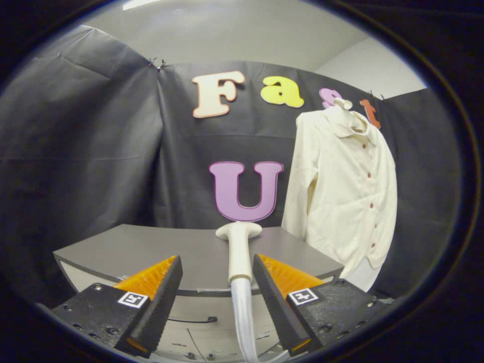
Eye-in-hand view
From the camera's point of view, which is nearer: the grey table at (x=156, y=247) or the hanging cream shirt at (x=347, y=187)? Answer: The grey table
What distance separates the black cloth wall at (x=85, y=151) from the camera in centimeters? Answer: 32.8 centimeters
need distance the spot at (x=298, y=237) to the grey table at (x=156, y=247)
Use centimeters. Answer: 33.9 centimeters
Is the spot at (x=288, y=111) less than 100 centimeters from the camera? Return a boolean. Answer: True
